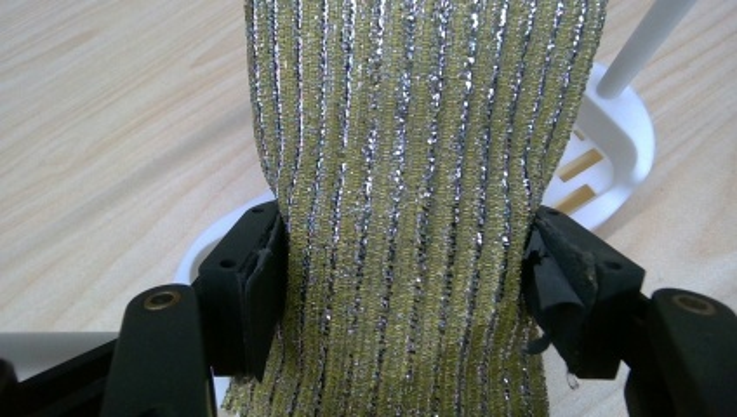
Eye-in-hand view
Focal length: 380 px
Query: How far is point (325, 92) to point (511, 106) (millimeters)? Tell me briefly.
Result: Best guess: 38 mm.
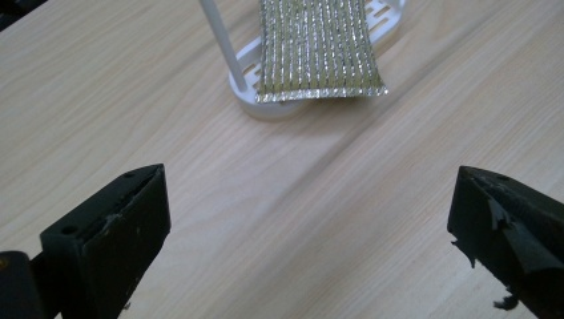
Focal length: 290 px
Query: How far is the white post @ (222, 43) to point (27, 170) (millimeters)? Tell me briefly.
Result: Best guess: 227 mm.
